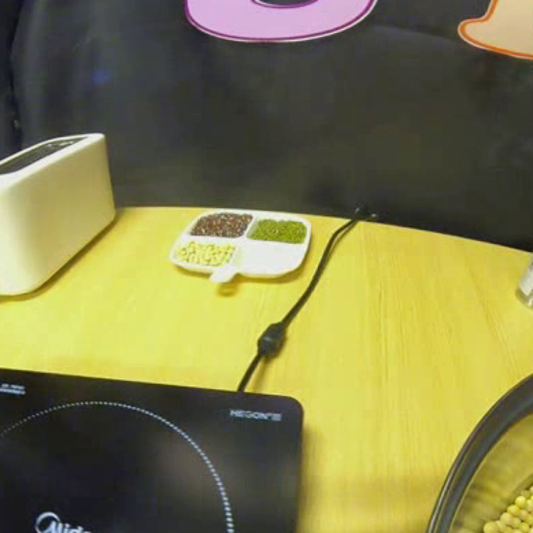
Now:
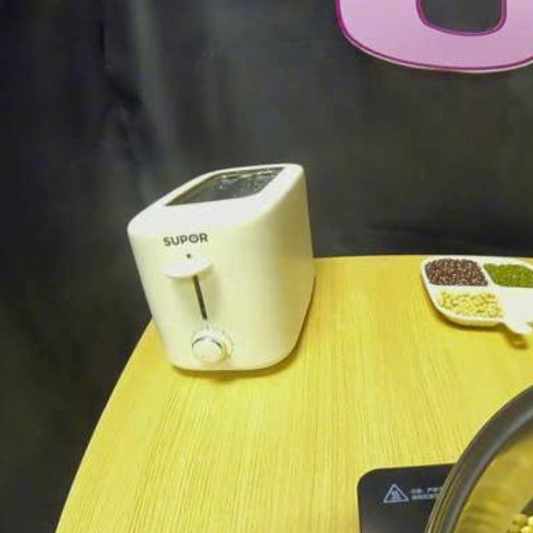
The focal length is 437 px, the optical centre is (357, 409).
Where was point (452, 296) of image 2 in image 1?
[197, 245]
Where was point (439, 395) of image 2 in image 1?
[117, 328]
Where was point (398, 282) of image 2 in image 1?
[167, 231]
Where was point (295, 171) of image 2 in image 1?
[91, 141]
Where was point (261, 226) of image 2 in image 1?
[11, 194]
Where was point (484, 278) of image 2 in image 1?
[242, 231]
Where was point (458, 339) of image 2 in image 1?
[178, 282]
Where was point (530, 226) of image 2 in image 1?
[335, 186]
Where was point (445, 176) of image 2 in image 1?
[254, 135]
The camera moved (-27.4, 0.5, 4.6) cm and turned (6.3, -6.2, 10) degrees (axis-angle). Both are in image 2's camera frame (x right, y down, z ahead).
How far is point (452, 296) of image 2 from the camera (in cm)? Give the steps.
Match in image 1: (197, 245)
Lens distortion: too large to triangulate
Estimated depth ≈ 45.8 cm
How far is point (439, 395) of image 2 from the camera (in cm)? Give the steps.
Match in image 1: (117, 328)
Lens distortion: too large to triangulate
Estimated depth ≈ 36.8 cm
